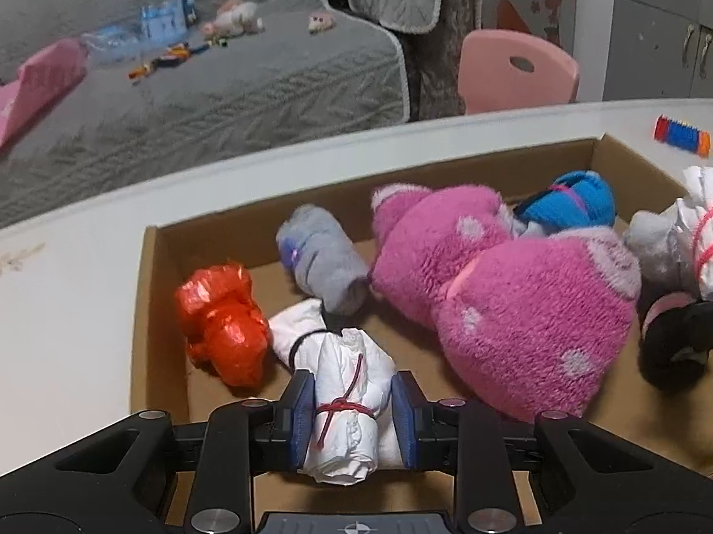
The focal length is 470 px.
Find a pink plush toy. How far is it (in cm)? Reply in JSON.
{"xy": [530, 317], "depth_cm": 16.5}
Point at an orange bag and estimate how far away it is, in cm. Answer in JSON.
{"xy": [226, 331], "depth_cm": 20.2}
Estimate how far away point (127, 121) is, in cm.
86.7
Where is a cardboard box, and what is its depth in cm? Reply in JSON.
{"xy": [701, 427], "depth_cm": 17.6}
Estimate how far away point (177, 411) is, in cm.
19.1
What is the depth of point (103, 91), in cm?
90.9
